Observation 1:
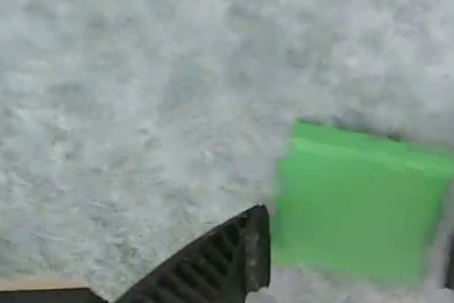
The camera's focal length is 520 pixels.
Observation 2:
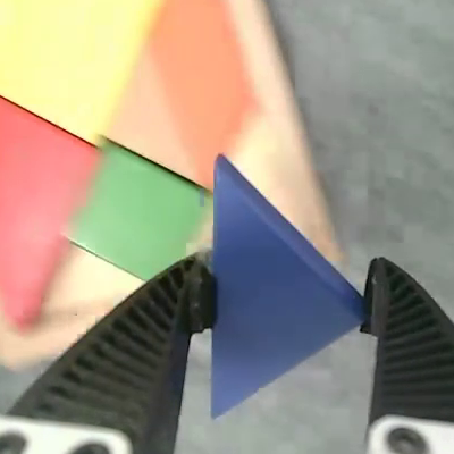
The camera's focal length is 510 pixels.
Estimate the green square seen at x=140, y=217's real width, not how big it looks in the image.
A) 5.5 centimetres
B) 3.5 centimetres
B)
